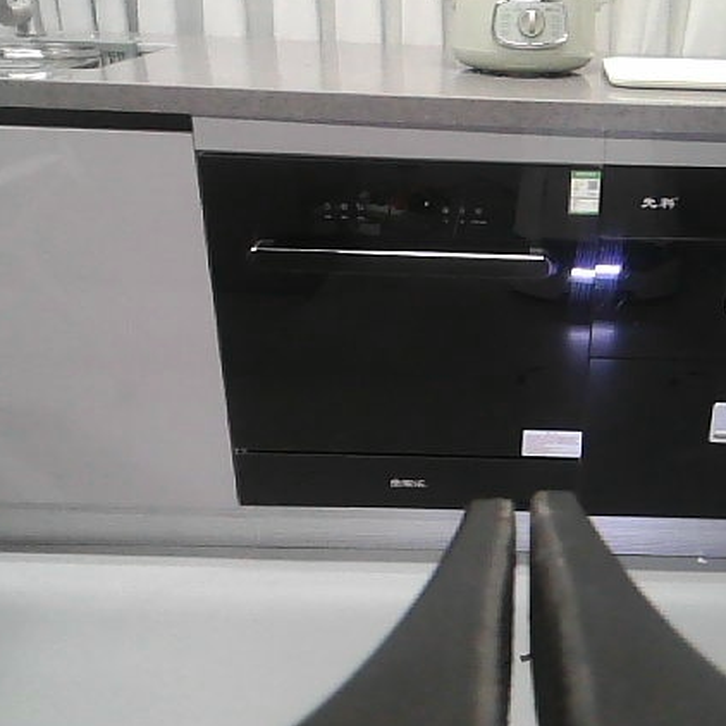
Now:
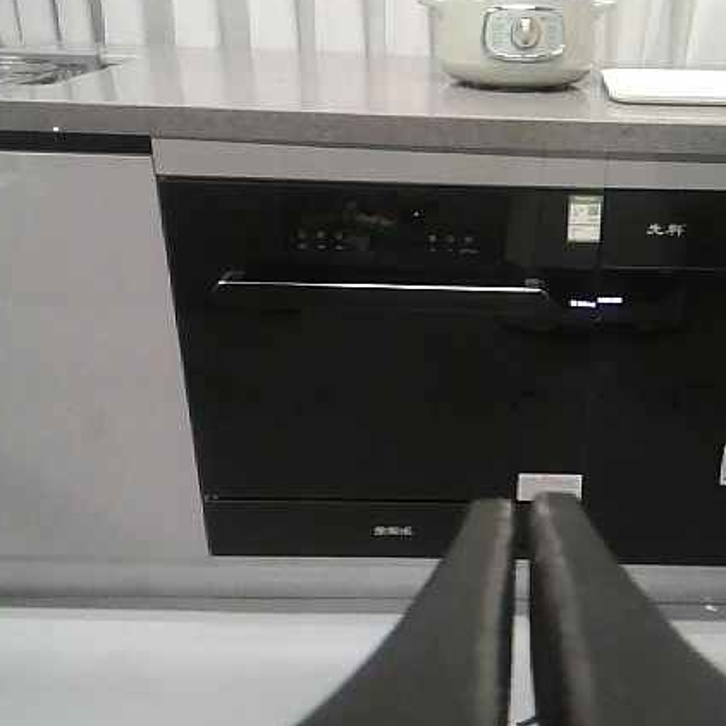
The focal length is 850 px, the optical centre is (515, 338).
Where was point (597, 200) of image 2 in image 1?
[596, 175]
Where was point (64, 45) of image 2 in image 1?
[101, 35]
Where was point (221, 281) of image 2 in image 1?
[253, 248]
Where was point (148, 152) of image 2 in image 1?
[189, 129]
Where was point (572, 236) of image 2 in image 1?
[573, 209]
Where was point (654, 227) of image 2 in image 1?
[648, 201]
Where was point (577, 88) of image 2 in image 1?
[579, 74]
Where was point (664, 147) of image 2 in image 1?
[658, 126]
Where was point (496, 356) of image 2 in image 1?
[503, 320]
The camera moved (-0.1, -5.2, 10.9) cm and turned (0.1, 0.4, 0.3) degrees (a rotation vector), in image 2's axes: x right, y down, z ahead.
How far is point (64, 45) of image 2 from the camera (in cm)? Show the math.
Same point in image 1: (101, 35)
Lens distortion: small
With the camera's turn undone = (101, 35) rotated by (-0.1, -0.4, -0.3) degrees = (92, 38)
Parallax in x = 92 − 64 = 28 px
Pixels from centre = 92 − 515 = -423 px
Depth = (focal length × move right − pixels from centre × move ahead) / parallax = (850 × (-0.1) − (-423) × 10.9) / 28 = (-85 − (-4610.7)) / 28 = 4525.7 / 28 = 161.6 cm
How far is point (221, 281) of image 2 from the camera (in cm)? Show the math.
Same point in image 1: (253, 248)
Lens distortion: small
With the camera's turn undone = (253, 248) rotated by (-0.1, -0.4, -0.3) degrees = (246, 251)
Parallax in y = 251 − 281 = -30 px
Pixels from centre = 251 − 338 = -87 px
Depth = (focal length × move down − pixels from centre × move ahead) / parallax = (850 × (-5.2) − (-87) × 10.9) / (-30) = (-4420 − (-948.3)) / (-30) = -3471.7 / (-30) = 115.7 cm
